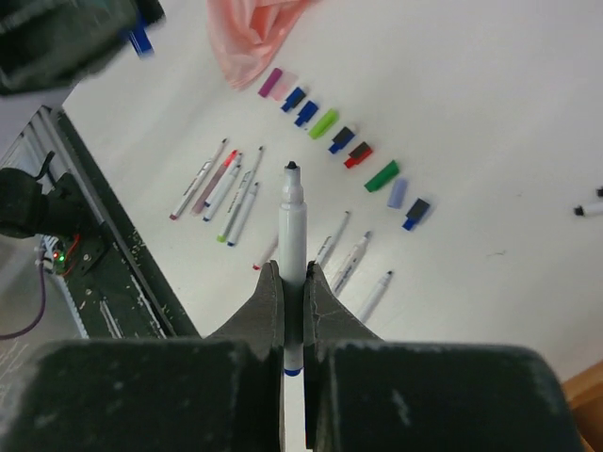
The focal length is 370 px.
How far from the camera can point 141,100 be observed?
1.993 ft

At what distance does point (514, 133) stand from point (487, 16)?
0.454 feet

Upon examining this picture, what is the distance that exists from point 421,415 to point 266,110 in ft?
1.614

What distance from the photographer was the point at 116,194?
586 millimetres

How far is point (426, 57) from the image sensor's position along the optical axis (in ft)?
1.335

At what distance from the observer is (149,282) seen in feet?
1.710

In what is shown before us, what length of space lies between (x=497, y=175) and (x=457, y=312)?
0.136m

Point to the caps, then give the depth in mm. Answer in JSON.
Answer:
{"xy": [342, 139], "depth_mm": 420}

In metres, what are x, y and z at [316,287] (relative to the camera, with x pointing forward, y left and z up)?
(0.113, -0.004, -0.018)

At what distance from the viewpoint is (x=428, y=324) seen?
1.145 feet

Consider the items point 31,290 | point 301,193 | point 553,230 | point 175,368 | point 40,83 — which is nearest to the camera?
point 175,368

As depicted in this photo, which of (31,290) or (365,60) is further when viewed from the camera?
(31,290)

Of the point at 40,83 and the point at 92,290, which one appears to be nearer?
the point at 40,83

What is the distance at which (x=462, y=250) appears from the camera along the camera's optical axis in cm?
35.0

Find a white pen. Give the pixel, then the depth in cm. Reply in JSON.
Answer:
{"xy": [292, 220], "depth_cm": 11.1}

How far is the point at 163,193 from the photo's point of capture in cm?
54.0

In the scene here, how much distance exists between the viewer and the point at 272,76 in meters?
0.486

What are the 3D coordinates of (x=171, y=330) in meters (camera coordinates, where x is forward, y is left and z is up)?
(0.487, 0.173, -0.138)

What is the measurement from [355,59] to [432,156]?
0.531ft
